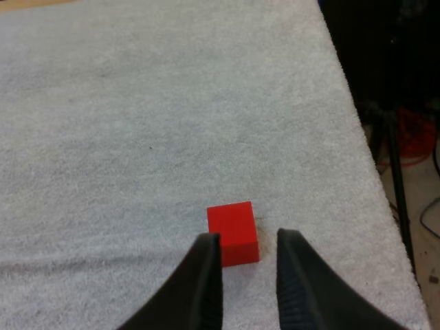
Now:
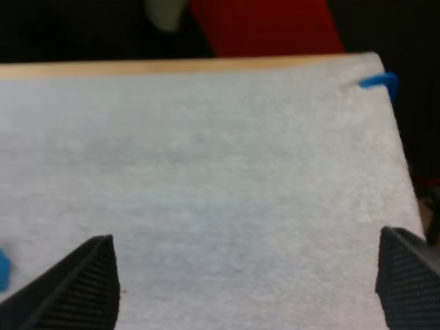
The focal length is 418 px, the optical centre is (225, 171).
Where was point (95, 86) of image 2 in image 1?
[10, 19]
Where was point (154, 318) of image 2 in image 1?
[93, 219]
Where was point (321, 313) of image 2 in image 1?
[261, 187]
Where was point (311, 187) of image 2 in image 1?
[244, 81]
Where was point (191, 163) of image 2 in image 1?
[119, 76]
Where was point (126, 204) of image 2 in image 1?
[53, 122]
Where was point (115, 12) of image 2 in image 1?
out of view
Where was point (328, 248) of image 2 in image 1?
[265, 132]
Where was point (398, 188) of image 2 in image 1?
[328, 70]
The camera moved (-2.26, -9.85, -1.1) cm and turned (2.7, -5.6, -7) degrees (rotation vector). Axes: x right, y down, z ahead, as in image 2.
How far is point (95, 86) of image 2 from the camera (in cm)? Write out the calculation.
In image 1: (10, 19)
Lens distortion: small
With the camera's turn undone = (10, 19) rotated by (-2.7, 5.6, 7) degrees = (80, 26)
Parallax in y = 26 − 86 = -60 px
Pixels from centre = 26 − 171 = -145 px
Depth = (focal length × move down − pixels from centre × move ahead) / parallax = (418 × (-9.85) − (-145) × (-1.1)) / (-60) = (-4117.3 − 159.5) / (-60) = -4276.8 / (-60) = 71.3 cm
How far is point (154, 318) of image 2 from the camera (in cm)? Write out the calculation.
In image 1: (93, 219)
Lens distortion: small
With the camera's turn undone = (93, 219) rotated by (-2.7, 5.6, 7) degrees = (130, 224)
Parallax in y = 224 − 318 = -94 px
Pixels from centre = 224 − 171 = 53 px
Depth = (focal length × move down − pixels from centre × move ahead) / parallax = (418 × (-9.85) − 53 × (-1.1)) / (-94) = (-4117.3 − (-58.3)) / (-94) = -4059 / (-94) = 43.2 cm
